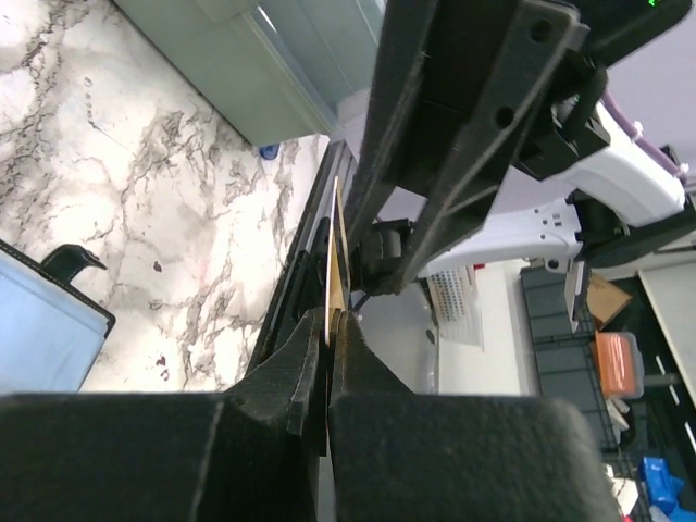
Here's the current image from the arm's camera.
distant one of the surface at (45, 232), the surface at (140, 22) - the surface at (140, 22)
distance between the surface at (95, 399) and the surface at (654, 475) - 3.003 m
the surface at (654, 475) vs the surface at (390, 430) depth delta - 2.244 m
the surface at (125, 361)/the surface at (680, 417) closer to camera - the surface at (125, 361)
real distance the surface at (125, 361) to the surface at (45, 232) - 0.107 m
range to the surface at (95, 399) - 0.034 m
